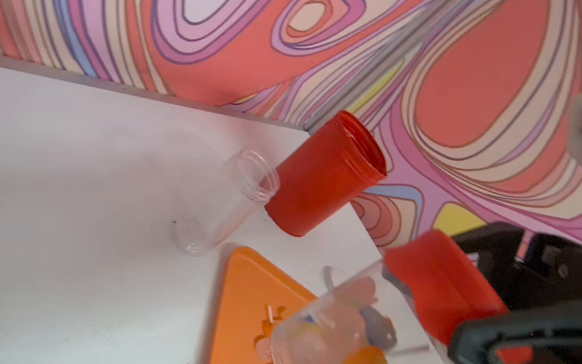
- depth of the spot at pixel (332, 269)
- About 60.7 centimetres.
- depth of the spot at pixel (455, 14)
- About 79.3 centimetres.
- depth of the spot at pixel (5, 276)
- About 23.7 centimetres.
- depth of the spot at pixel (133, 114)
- About 45.0 centimetres.
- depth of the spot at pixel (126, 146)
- About 41.1 centimetres.
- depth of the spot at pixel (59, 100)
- About 37.0 centimetres.
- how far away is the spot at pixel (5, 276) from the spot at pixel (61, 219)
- About 6.9 centimetres.
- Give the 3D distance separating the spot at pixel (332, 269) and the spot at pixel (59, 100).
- About 44.5 centimetres.
